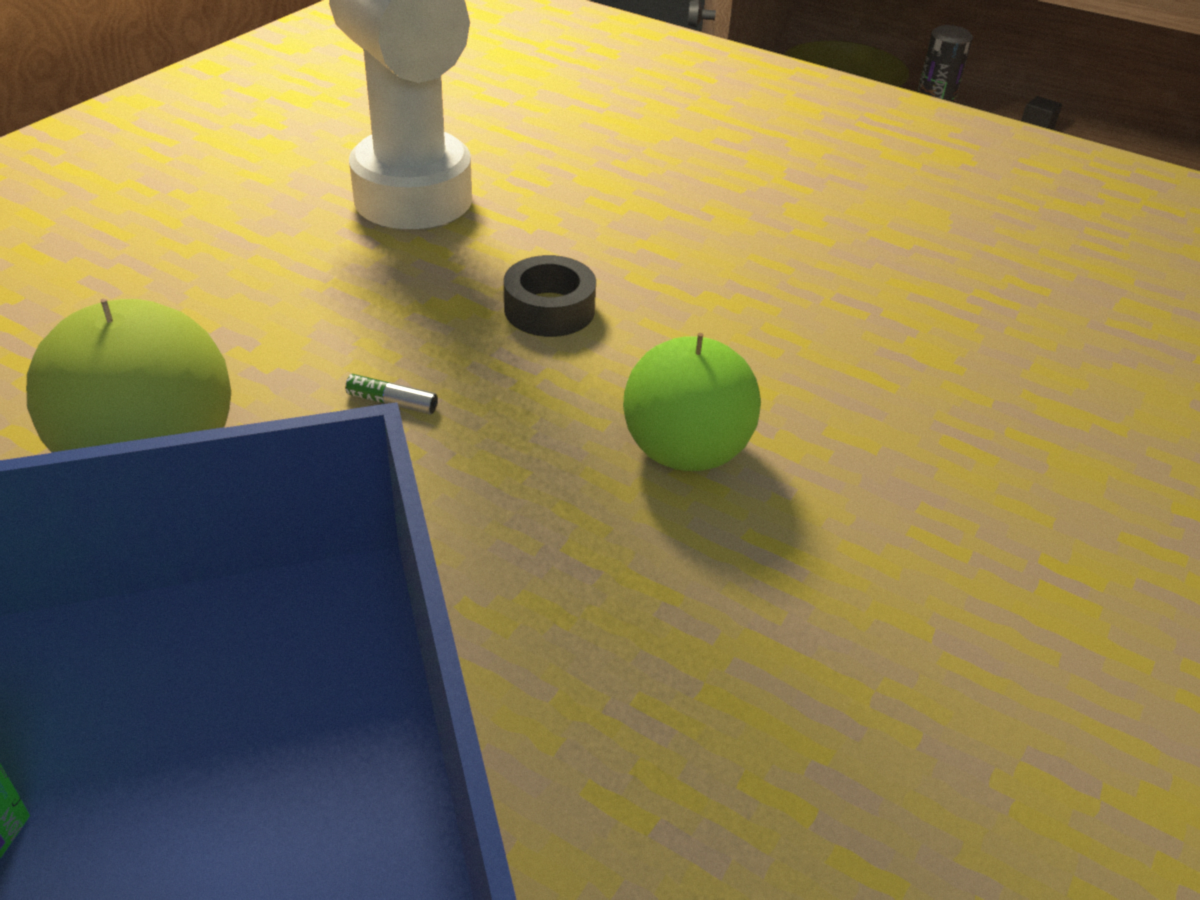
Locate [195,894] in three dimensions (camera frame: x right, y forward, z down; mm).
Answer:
(-128, 353, 140)

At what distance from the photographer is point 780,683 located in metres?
0.427

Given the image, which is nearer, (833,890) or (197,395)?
(833,890)

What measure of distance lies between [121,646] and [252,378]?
167 millimetres

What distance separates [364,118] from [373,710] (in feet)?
1.584

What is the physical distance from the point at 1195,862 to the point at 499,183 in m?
0.518

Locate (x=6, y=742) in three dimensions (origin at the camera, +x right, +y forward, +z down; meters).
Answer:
(-0.207, 0.390, 0.102)

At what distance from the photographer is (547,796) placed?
15.24 inches

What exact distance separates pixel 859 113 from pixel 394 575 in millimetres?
524

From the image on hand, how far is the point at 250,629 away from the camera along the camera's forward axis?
43.1 centimetres

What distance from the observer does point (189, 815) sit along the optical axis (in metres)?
0.373

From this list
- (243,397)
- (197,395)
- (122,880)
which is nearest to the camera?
(122,880)

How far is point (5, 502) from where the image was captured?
15.63 inches

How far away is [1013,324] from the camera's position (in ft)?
2.005

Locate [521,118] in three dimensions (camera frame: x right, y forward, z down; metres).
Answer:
(-0.054, 0.770, -0.228)

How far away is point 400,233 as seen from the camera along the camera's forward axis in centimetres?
65.3

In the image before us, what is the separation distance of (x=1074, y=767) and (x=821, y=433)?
0.192 metres

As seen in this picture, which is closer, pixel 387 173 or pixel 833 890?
pixel 833 890

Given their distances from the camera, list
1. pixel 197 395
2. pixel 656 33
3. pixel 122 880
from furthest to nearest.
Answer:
pixel 656 33 → pixel 197 395 → pixel 122 880

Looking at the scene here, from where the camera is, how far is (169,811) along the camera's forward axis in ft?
1.226

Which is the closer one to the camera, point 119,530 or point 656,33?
point 119,530

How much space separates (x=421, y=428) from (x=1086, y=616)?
11.88 inches

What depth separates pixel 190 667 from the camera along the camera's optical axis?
16.42 inches
